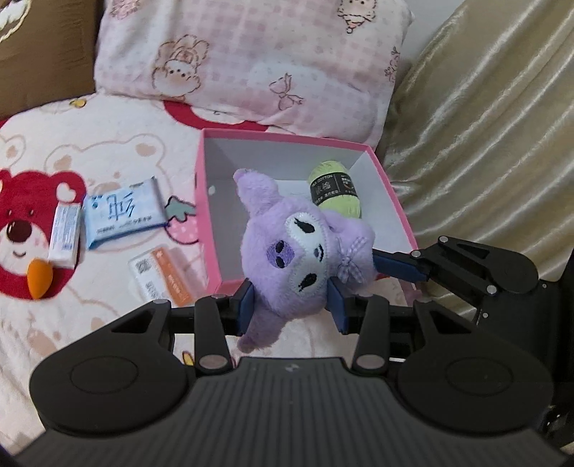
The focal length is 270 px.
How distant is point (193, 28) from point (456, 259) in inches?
19.99

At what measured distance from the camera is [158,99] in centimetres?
43.9

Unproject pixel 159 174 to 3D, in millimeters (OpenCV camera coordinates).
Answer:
(-205, -75, 381)

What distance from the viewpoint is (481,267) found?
0.145 meters

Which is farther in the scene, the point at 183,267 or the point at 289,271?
the point at 183,267

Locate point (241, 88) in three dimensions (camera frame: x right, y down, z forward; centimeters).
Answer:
(-9.1, -24.8, 45.4)

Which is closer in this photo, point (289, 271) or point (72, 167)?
point (289, 271)

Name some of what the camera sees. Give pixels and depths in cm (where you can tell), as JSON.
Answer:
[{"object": "white-and-orange carton", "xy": [162, 277], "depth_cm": 28.8}, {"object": "white tube box", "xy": [65, 233], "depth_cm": 26.3}, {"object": "orange sponge", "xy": [40, 281]}, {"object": "pink checked pillow", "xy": [251, 53], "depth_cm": 41.9}, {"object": "blue tissue pack", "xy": [123, 212], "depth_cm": 31.8}]

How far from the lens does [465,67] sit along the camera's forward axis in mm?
560

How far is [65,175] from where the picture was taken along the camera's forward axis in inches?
12.13

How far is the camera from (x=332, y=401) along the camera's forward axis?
0.048 meters

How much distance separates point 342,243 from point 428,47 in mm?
844

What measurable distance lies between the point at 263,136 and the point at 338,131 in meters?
0.236

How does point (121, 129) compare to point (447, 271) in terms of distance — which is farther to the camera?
point (121, 129)

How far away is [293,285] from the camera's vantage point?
132 millimetres

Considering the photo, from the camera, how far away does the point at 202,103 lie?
1.536 feet

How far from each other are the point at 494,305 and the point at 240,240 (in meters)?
0.328

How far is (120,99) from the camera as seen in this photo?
0.407 m
